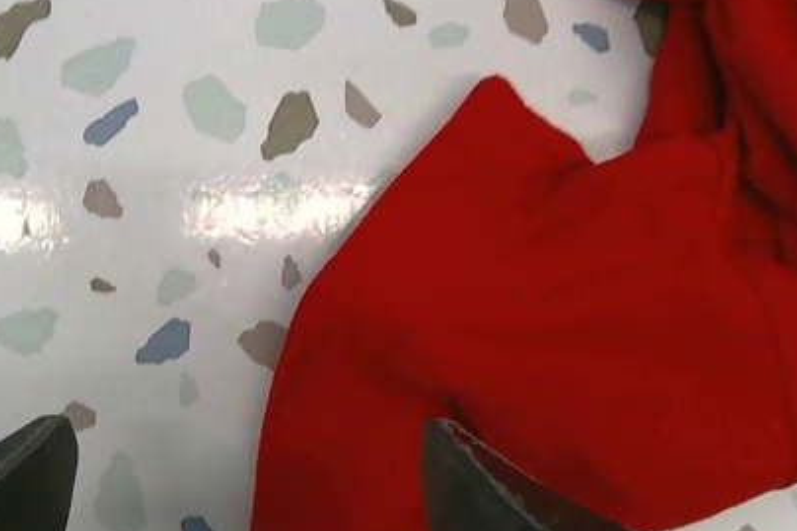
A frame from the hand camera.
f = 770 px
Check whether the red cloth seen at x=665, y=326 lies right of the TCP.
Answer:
yes
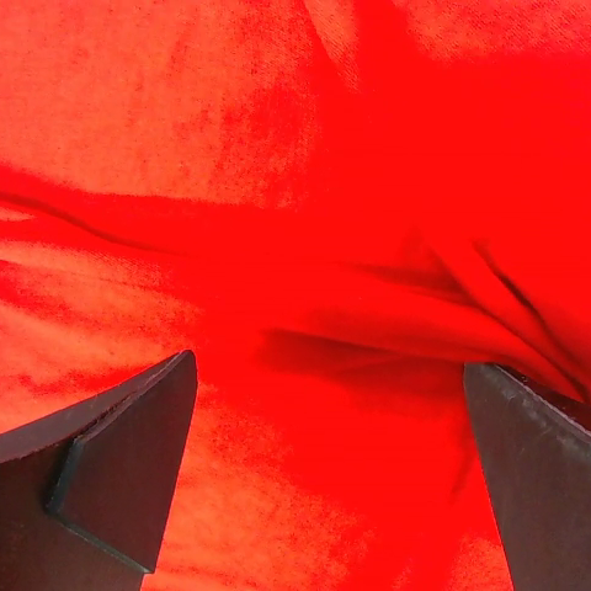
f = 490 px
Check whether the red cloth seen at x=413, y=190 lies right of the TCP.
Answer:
yes
